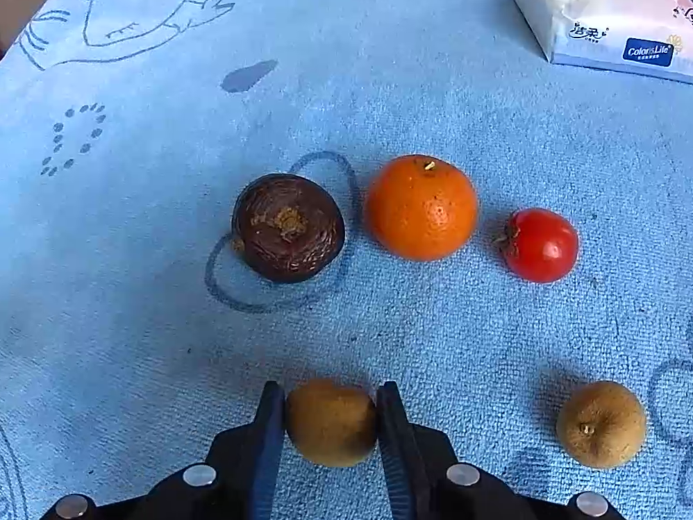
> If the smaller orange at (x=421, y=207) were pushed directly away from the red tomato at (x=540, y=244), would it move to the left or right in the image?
Left.
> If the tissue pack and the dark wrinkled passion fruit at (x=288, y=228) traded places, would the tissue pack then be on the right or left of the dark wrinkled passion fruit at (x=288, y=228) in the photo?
Left.
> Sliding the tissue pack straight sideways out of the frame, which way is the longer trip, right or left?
Left.
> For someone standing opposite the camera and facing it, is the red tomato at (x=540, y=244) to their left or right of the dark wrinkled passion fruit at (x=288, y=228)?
Left.
